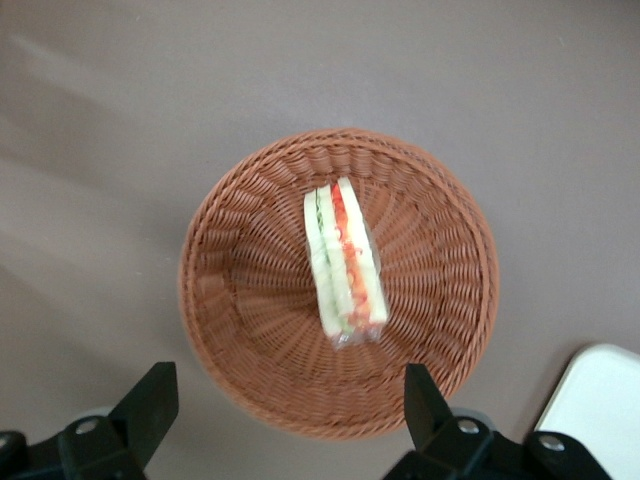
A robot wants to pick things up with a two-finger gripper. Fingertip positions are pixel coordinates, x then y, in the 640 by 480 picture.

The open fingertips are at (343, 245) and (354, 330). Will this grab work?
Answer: No

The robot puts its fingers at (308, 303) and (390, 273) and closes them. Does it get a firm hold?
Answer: Yes

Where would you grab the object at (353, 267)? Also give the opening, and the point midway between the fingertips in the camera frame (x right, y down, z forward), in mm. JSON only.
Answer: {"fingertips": [[295, 294], [403, 274]], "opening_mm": 85, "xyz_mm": [20, 31, 302]}

